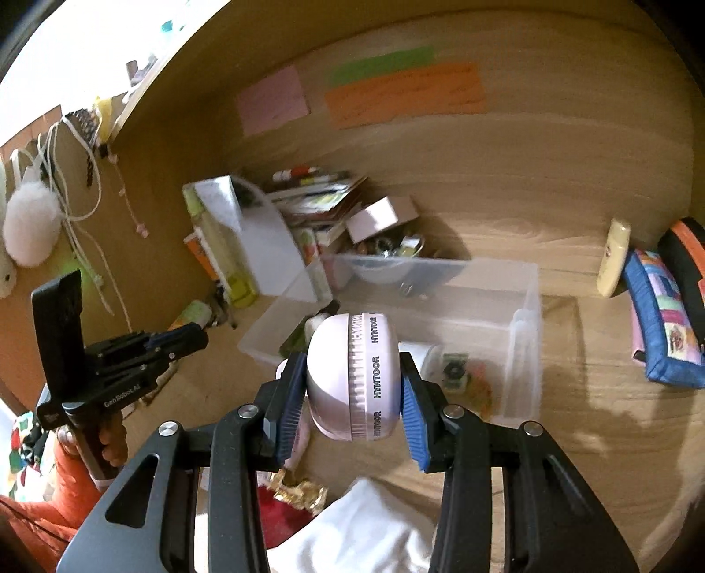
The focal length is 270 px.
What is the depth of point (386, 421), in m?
0.097
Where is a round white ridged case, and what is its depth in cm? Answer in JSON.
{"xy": [353, 386], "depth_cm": 9.7}
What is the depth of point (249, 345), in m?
0.258
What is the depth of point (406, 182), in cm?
34.5
